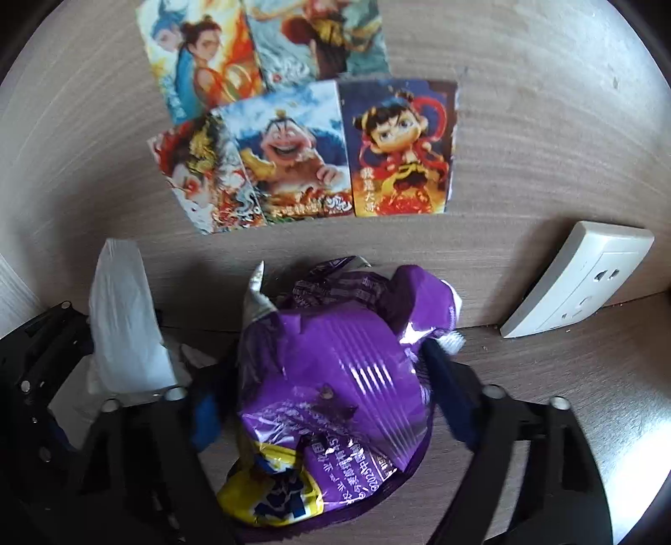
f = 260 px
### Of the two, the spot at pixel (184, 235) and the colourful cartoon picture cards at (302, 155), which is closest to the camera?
The colourful cartoon picture cards at (302, 155)

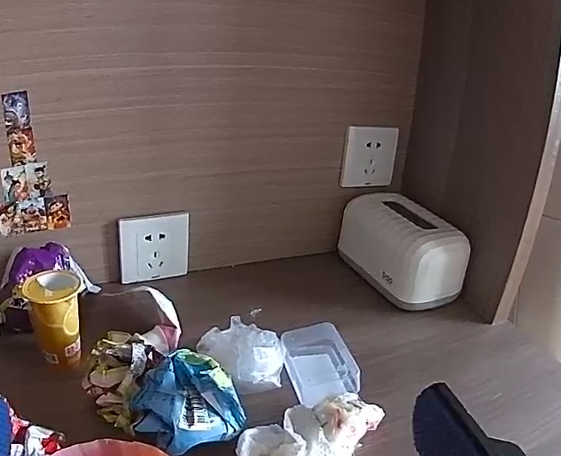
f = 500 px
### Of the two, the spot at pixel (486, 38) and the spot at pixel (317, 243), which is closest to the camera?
The spot at pixel (486, 38)

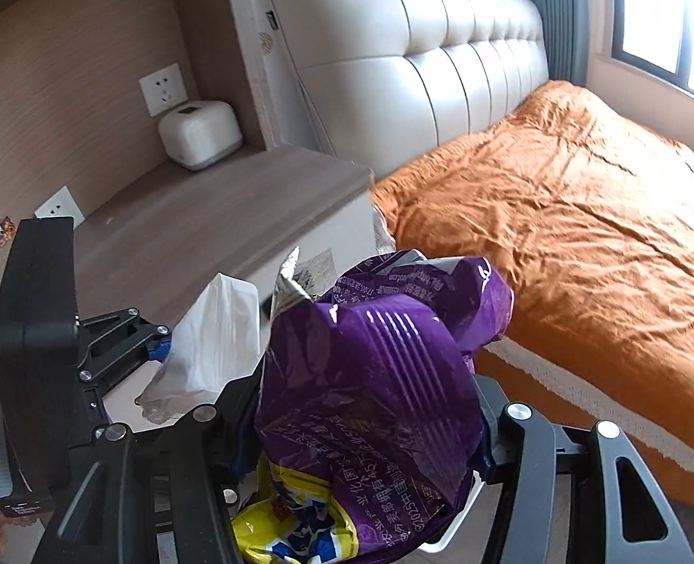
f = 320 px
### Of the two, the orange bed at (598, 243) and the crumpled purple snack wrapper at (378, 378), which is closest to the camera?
The crumpled purple snack wrapper

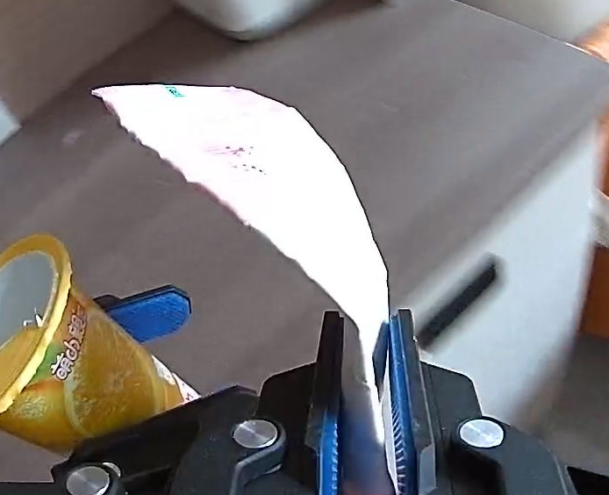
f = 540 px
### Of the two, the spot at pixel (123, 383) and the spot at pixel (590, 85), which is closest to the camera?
The spot at pixel (123, 383)

